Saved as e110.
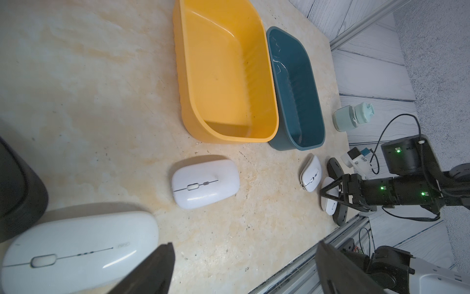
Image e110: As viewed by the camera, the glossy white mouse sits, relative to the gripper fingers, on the right.
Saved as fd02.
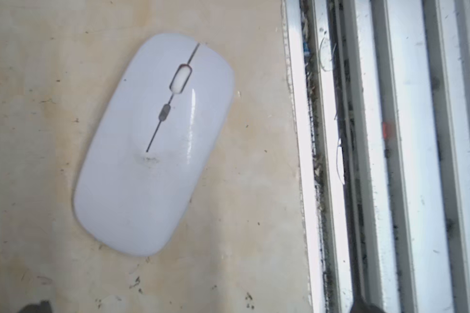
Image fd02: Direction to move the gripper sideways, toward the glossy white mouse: left.
